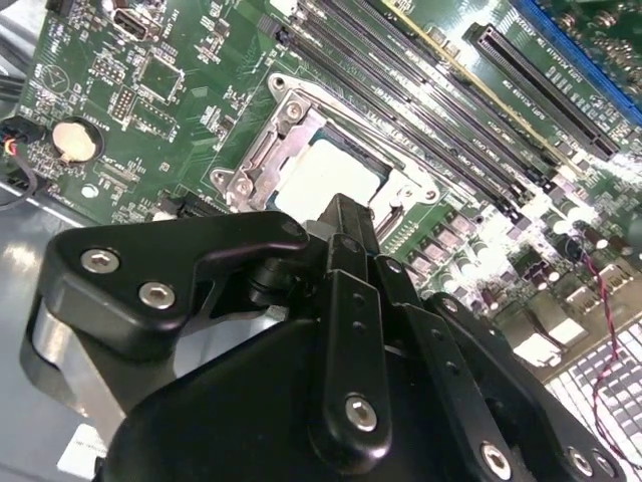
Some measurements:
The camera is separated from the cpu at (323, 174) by 0.195 metres.
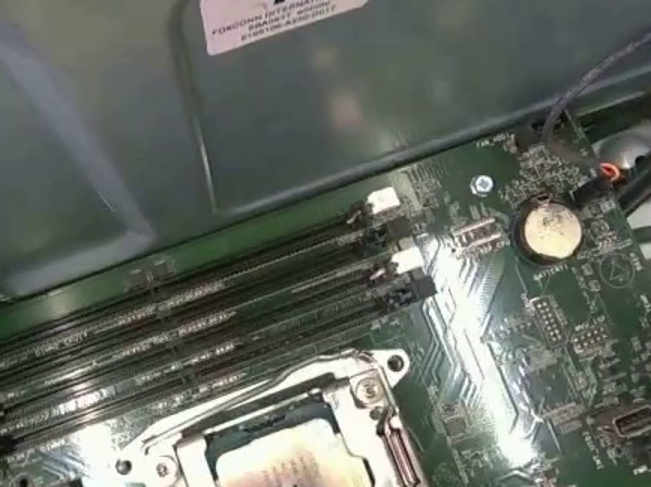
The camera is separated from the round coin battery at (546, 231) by 0.211 metres.
